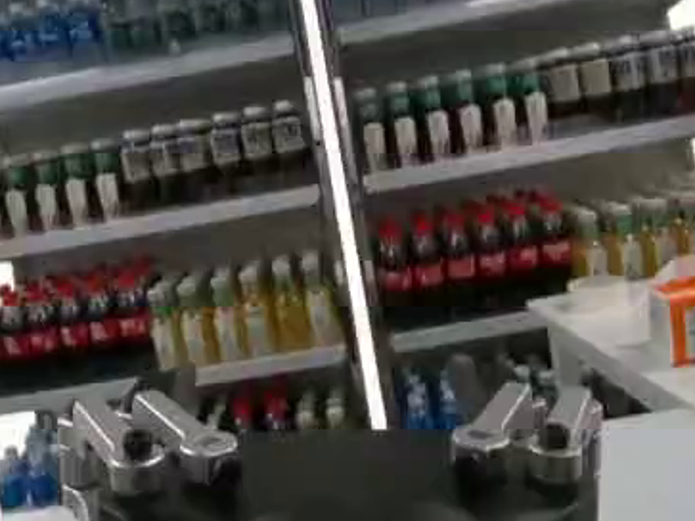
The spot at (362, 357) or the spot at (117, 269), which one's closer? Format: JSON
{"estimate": "spot at (362, 357)"}
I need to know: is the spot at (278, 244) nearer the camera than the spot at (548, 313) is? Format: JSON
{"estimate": false}
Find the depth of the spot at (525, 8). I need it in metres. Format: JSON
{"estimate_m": 1.4}
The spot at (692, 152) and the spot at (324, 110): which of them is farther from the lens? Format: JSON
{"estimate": "spot at (692, 152)"}
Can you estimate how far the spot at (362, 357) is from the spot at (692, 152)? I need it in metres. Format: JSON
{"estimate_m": 1.1}
